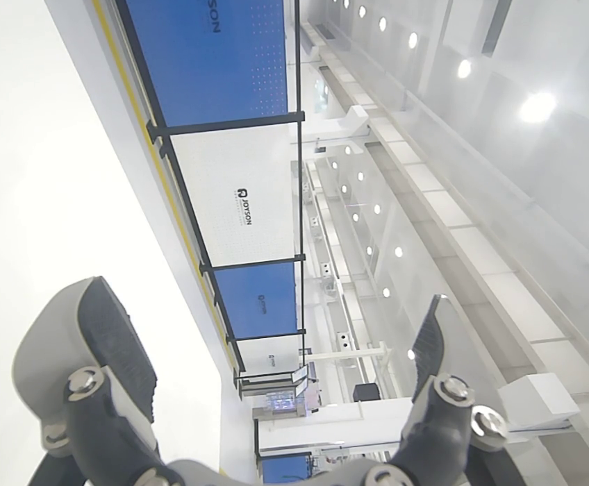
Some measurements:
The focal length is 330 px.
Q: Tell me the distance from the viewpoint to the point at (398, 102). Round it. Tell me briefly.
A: The point at (398, 102) has a depth from the camera of 636 centimetres.
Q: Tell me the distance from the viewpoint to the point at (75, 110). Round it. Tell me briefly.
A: The point at (75, 110) has a depth from the camera of 36 centimetres.
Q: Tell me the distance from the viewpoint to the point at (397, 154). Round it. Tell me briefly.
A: The point at (397, 154) has a depth from the camera of 583 centimetres.
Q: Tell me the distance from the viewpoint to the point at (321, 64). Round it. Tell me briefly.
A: The point at (321, 64) has a depth from the camera of 795 centimetres.
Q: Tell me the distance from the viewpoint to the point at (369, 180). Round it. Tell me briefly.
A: The point at (369, 180) has a depth from the camera of 685 centimetres.
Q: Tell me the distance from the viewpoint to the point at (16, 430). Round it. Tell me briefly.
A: The point at (16, 430) has a depth from the camera of 21 centimetres.
